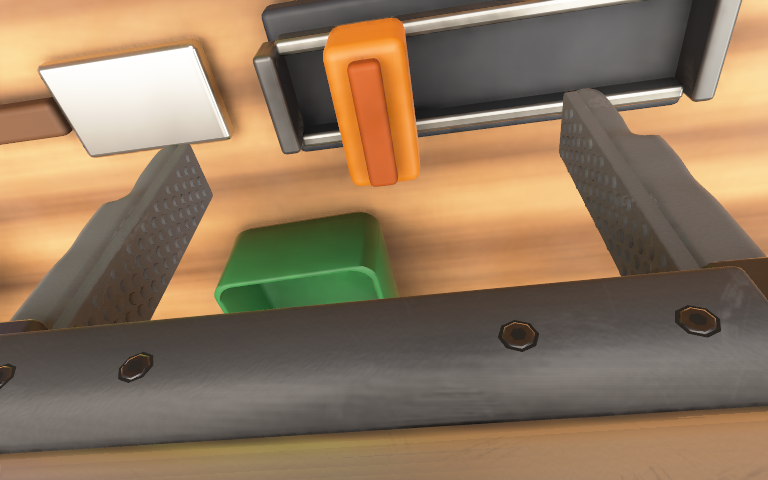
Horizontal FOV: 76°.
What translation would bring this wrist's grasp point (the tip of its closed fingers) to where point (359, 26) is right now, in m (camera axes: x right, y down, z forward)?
(-0.005, -0.042, 0.010)

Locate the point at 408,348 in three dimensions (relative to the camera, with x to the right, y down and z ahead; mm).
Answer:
(3, 14, 61)

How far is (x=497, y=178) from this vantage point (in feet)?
0.79

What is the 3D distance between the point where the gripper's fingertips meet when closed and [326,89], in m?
0.06

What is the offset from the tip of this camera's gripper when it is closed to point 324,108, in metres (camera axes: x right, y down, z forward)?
(-0.022, -0.026, 0.052)

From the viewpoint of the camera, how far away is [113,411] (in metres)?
0.06

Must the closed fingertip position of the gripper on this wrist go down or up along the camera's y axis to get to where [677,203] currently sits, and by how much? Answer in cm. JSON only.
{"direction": "down", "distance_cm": 2.1}

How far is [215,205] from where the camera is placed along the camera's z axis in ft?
0.83

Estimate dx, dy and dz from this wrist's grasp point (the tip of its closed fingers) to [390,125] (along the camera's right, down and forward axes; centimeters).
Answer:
(0.5, -1.0, 1.3)

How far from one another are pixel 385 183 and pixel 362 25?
52 mm

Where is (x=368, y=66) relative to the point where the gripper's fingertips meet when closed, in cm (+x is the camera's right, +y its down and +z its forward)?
(-0.2, -2.3, -0.5)

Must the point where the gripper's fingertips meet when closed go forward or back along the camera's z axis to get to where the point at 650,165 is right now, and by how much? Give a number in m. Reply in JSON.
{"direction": "back", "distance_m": 0.047}

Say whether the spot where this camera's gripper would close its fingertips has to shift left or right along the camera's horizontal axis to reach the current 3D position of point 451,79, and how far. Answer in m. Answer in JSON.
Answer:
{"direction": "right", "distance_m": 0.030}

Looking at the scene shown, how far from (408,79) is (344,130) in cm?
2.7

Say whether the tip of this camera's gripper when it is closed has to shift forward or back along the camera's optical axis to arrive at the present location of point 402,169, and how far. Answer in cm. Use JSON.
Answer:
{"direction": "forward", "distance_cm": 2.4}

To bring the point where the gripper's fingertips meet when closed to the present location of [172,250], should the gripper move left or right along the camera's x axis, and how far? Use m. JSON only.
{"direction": "left", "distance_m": 0.054}

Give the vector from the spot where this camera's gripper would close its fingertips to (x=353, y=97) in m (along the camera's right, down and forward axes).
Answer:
(-0.006, -0.016, 0.002)

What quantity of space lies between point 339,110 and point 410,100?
2.4 centimetres

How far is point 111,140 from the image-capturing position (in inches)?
8.65

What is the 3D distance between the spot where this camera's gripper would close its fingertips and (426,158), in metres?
0.09
